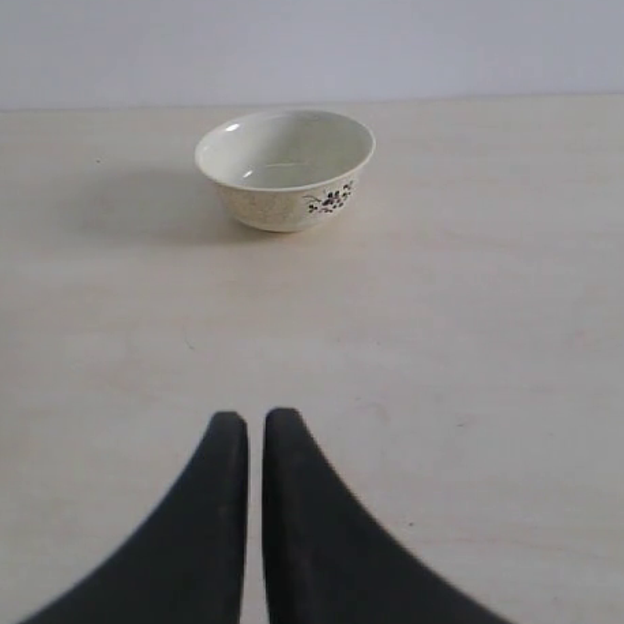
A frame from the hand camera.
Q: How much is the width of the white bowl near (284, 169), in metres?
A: 0.110 metres
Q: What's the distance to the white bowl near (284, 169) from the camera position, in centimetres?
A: 52.5 centimetres
